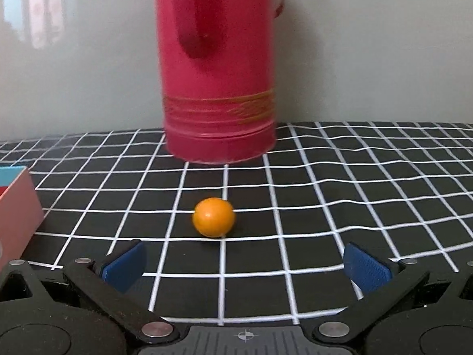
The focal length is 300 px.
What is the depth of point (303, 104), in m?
0.47
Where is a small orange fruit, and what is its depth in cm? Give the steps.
Pixel: (213, 218)
Edge pixels: (194, 211), (233, 224)
Span in the image = sqrt((233 - 194)^2 + (224 - 211)^2) = 41 px
Actual span ≈ 3.3 cm
Depth = focal length * actual span / span in the image = 300 * 3.3 / 41 = 24.1 cm
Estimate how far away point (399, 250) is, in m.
0.22
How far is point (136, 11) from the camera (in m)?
0.39
